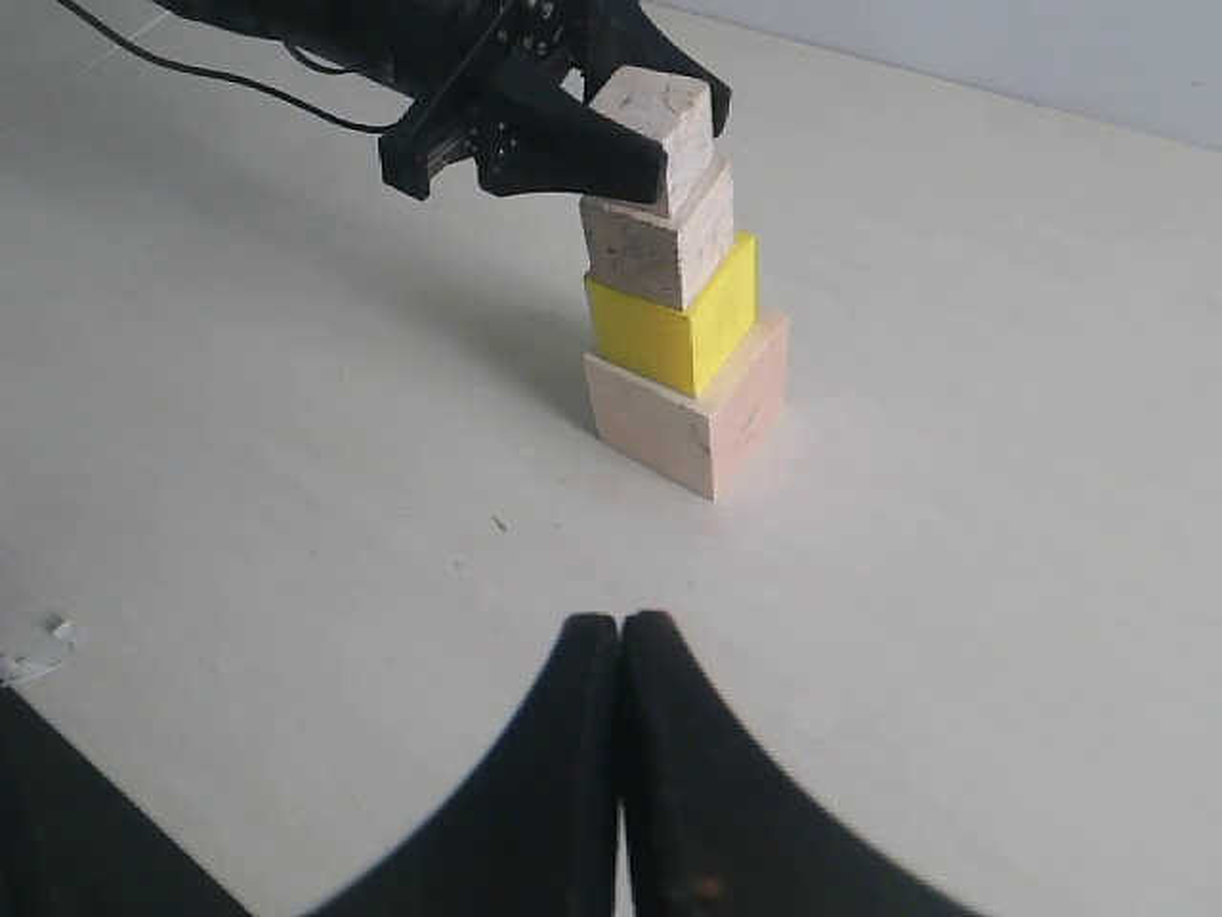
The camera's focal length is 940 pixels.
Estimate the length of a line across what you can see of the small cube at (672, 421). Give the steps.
Actual span ≈ 10.8 cm
Endpoints: (602, 438), (785, 394)
Apparent span = √((785 − 602)² + (438 − 394)²) = 188 px
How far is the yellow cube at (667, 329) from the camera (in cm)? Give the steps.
Actual span ≈ 8.3 cm
Endpoints: (596, 350), (754, 305)
Apparent span = √((754 − 596)² + (350 − 305)²) = 164 px
Depth = focal length × actual span / apparent span = 940 × 8.3 / 164 = 47.6 cm
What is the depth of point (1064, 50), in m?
0.644
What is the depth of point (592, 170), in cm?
36.6
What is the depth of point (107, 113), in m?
0.823
